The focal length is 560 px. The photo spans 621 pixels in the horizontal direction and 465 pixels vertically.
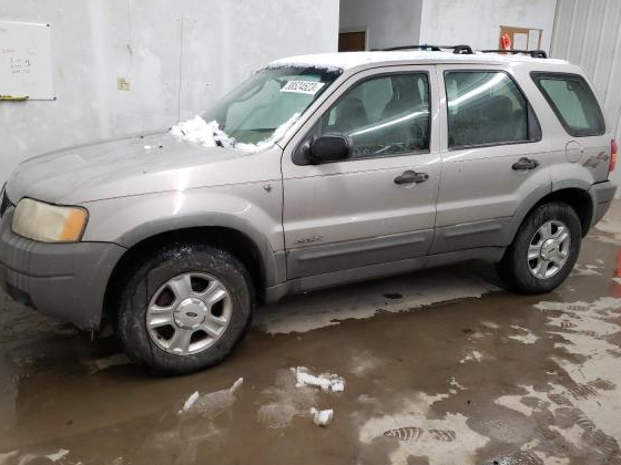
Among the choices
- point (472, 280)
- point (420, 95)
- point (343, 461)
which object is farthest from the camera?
point (472, 280)

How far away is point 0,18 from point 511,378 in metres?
5.36

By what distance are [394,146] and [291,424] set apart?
184 cm

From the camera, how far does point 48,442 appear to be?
265 centimetres

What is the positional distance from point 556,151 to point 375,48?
5.61 meters

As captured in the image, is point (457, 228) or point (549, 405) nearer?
point (549, 405)

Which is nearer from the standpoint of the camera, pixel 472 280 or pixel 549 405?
pixel 549 405

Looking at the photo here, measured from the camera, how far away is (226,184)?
3.07m

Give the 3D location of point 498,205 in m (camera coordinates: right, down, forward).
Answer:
(1.36, -0.20, 4.04)

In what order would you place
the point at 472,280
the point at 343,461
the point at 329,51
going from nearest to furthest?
the point at 343,461 < the point at 472,280 < the point at 329,51

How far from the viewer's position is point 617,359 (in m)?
3.57

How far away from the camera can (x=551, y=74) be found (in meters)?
4.28

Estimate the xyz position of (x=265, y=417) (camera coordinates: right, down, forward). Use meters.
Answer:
(-0.23, 0.96, 2.87)

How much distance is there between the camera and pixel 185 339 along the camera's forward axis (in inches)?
124

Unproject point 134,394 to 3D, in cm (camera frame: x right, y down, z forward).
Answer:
(-96, 89, 305)

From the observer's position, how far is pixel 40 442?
8.70 feet

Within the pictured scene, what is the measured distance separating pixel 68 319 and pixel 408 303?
249 cm

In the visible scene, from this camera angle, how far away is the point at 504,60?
13.4ft

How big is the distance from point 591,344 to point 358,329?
1.56 metres

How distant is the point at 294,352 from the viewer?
11.7 ft

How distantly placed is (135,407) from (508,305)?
2873 mm

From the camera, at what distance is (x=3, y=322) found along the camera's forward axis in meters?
3.83

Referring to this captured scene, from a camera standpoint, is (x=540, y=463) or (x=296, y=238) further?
(x=296, y=238)
